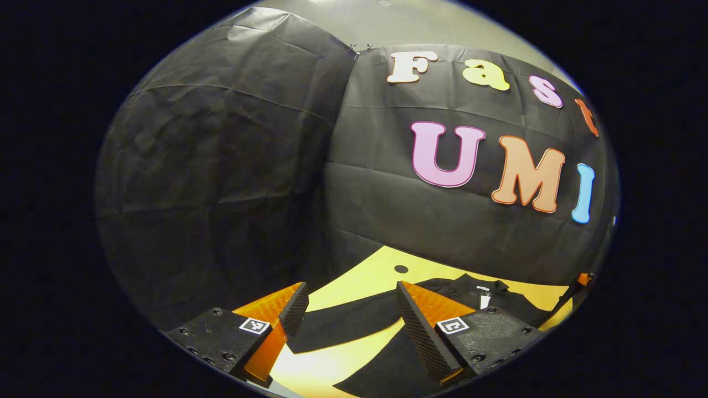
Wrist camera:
1. What depth would a depth sensor at the camera report for the point at (296, 214) in metres?
0.766 metres
2. Looking at this photo, is the point at (376, 101) farther from the camera than the point at (486, 141)? Reply YES or NO.
YES
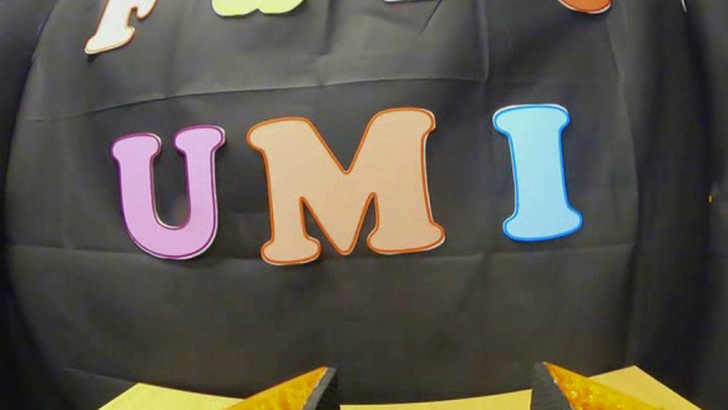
3. What depth would a depth sensor at the camera report for the point at (566, 89) in metres?
0.781 metres
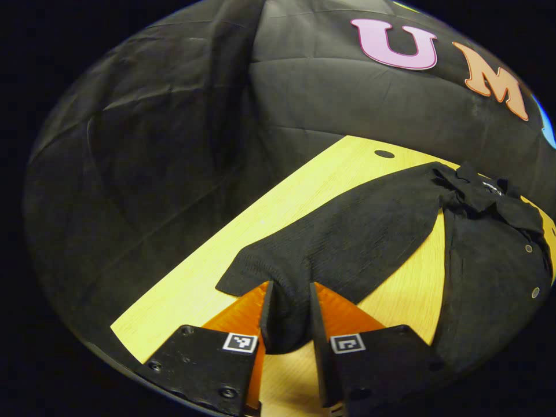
4. What depth would a depth sensor at the camera report for the point at (359, 145) in metres?
0.441 metres
